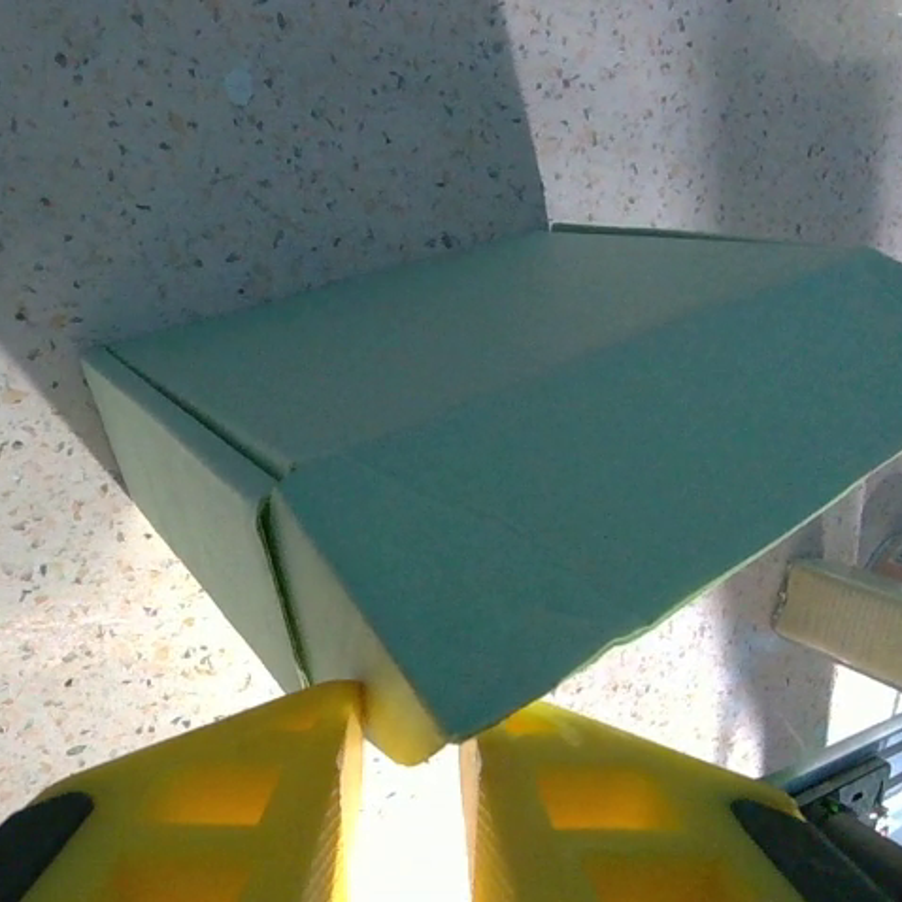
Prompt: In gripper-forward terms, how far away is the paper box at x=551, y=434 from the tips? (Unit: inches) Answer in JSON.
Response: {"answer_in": 1.2}

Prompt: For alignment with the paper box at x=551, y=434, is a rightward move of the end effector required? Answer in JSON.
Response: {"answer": true}

